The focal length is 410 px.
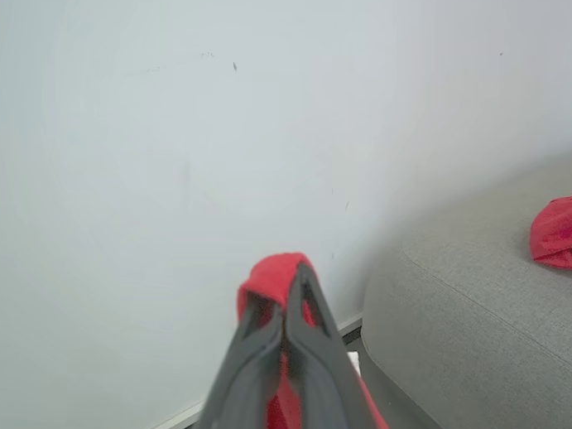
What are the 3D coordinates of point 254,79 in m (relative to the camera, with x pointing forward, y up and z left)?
(0.491, 0.160, 0.038)

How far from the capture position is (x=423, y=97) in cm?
67.7

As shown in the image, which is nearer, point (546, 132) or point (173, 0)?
point (173, 0)

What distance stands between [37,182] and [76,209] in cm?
4.8

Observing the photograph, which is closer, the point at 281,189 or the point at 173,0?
the point at 173,0

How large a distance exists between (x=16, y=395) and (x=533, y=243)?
68.3 centimetres

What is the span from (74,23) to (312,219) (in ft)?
1.330

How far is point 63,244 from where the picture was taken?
0.435 metres

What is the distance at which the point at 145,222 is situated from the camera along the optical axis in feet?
1.581

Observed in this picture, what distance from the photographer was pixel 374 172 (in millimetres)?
684

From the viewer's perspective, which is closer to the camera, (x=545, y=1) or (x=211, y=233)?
(x=211, y=233)

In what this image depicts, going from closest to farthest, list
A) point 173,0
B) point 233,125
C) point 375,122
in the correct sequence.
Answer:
point 173,0 < point 233,125 < point 375,122

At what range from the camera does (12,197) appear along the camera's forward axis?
1.272 feet

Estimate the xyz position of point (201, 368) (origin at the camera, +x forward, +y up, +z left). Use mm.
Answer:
(642, -250, 137)

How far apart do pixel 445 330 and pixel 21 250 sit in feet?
1.691

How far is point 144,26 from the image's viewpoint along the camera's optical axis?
1.306ft

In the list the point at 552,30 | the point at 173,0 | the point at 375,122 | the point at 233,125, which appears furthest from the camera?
the point at 552,30

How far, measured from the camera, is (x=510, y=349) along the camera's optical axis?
47.4 cm

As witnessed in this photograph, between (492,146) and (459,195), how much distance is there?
0.118 m

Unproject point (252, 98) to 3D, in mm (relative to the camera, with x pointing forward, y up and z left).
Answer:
(498, 140, 41)

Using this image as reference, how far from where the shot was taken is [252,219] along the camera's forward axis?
1.893ft

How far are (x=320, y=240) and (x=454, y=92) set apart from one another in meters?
0.348

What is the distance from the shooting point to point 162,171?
46.9 cm
